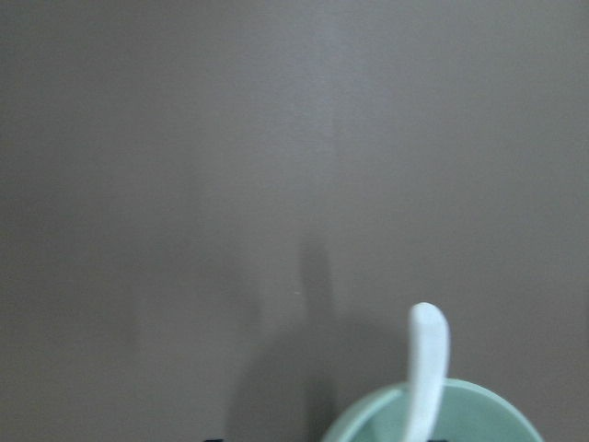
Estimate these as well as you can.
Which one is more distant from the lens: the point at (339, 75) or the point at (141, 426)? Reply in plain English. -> The point at (339, 75) is more distant.
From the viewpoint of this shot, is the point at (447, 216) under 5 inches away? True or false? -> false
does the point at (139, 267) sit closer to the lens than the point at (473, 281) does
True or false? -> true
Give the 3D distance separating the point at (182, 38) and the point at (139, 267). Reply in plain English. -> Roughly 5.4 inches.
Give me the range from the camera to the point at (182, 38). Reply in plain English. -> The depth is 10.0 inches.
